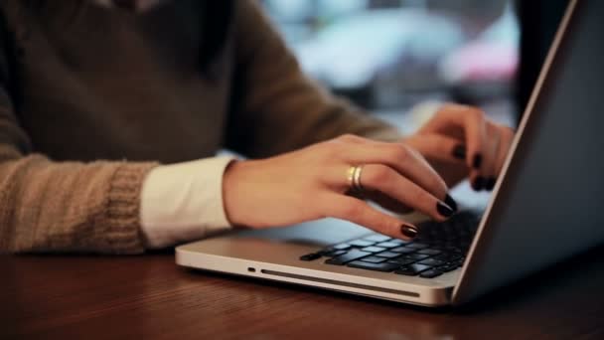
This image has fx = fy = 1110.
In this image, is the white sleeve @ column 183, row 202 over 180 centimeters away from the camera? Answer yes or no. no
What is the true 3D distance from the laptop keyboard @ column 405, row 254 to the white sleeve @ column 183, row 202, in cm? 20.0 centimeters
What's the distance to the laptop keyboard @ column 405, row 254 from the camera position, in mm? 801 millimeters
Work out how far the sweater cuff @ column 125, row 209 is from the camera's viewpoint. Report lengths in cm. 89.1 centimeters
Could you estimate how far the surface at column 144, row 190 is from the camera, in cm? 89.7 centimeters
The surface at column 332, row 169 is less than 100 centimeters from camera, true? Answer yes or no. yes
